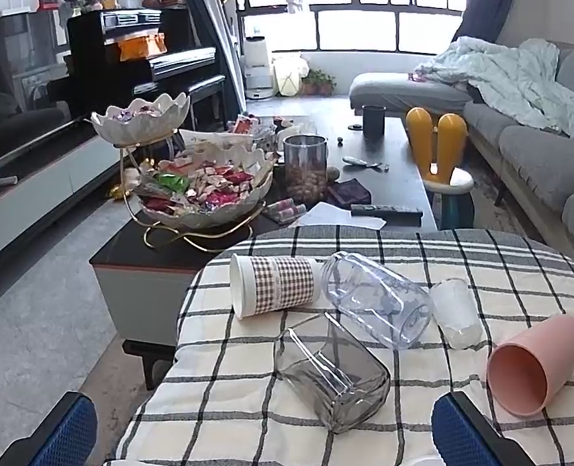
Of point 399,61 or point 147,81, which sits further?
point 399,61

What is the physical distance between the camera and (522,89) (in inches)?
74.47

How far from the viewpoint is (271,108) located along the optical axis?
3856mm

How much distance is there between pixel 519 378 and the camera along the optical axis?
0.33 meters

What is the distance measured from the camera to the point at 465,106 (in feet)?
7.35

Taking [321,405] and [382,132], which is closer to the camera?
[321,405]

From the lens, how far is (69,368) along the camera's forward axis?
1.01m

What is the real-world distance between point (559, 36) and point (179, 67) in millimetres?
2801

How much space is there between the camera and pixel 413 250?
0.56m

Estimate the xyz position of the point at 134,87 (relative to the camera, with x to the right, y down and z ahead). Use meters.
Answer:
(-0.891, -0.896, 2.212)

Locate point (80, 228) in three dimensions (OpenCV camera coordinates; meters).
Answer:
(-1.014, -0.042, 1.828)

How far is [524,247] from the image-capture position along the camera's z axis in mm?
555

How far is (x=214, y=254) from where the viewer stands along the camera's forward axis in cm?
74.6

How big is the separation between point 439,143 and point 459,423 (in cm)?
140.8

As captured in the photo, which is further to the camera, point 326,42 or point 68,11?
point 326,42

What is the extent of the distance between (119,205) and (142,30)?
1.45 meters

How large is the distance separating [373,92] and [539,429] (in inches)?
96.18

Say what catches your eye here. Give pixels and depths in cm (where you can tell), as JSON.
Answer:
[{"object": "pink cup", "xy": [533, 367]}, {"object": "small clear cup", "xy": [457, 310]}, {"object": "clear round glass", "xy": [374, 297]}, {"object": "dark coffee table", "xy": [399, 186], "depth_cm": 100.5}, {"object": "grey square glass", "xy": [331, 380]}, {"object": "checked paper cup", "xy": [272, 284], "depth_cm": 42.5}]
